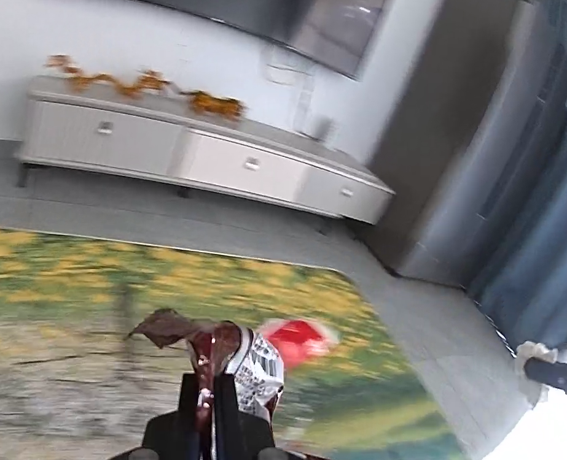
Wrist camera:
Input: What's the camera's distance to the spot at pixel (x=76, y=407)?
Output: 24.0 centimeters
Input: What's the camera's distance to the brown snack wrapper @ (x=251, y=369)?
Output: 11.8 centimeters
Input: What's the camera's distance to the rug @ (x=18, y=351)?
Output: 25.3 centimeters
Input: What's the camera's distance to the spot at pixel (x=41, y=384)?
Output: 23.9 centimeters
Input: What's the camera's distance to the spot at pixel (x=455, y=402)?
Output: 130.5 centimeters
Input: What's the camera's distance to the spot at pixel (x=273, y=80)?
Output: 177.0 centimeters
